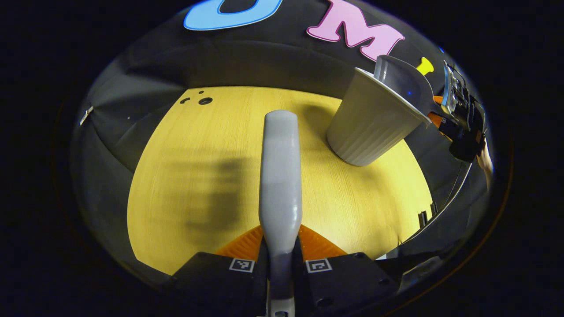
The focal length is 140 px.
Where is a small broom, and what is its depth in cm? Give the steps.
Location: (280, 176)
Endpoints: (259, 213), (302, 213)
Size in pixels = 302 − 259 = 43 px
Physical size ≈ 3.3 cm
Depth = focal length × physical size / size in pixels = 140 × 3.3 / 43 = 10.7 cm
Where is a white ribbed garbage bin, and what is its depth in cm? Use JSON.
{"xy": [370, 123], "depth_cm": 24.6}
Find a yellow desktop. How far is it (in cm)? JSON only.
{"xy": [198, 176], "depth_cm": 27.6}
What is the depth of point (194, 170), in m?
0.281
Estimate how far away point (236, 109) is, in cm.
43.5
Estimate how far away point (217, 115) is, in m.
0.403
